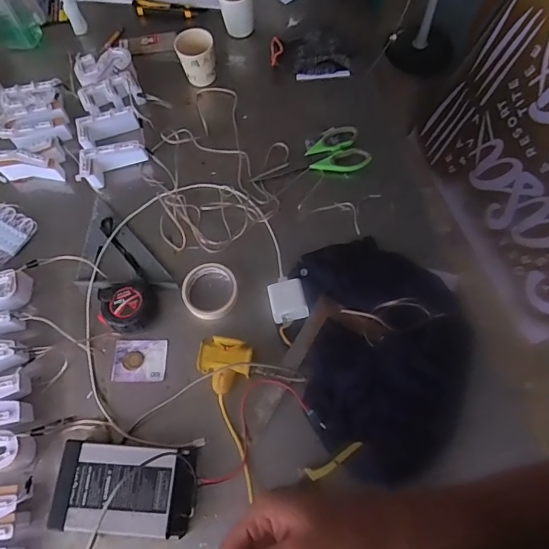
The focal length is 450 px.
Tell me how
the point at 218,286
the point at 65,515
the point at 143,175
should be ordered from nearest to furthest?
1. the point at 65,515
2. the point at 218,286
3. the point at 143,175

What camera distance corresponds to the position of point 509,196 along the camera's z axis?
1434mm

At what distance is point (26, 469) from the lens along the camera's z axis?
659 millimetres

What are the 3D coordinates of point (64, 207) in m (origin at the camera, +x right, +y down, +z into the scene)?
(-0.386, -0.123, 0.828)

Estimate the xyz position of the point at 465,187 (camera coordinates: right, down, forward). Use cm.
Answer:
(67.8, -31.0, 159.5)

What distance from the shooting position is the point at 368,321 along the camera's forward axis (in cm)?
67.8

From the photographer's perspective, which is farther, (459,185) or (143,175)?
(459,185)

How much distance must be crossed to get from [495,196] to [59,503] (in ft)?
4.789

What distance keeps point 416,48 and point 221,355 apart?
6.143 feet

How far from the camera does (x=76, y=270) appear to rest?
0.768 metres

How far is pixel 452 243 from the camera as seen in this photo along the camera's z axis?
1.691 meters

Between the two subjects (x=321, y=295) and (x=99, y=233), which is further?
(x=99, y=233)

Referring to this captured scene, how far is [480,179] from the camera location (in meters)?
1.526

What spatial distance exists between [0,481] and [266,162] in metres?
0.668

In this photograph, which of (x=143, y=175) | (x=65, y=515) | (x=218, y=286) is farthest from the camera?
(x=143, y=175)

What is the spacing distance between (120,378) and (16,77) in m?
0.783

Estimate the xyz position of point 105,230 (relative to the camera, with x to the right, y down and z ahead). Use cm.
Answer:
(-30.1, -7.8, 80.6)

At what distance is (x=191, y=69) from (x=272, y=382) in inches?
24.79

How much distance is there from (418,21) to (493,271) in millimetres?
1150

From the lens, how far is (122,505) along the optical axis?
59.8 centimetres

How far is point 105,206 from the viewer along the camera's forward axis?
82.7 centimetres

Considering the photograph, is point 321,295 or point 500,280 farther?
point 500,280

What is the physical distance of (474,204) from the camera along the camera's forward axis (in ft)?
5.157
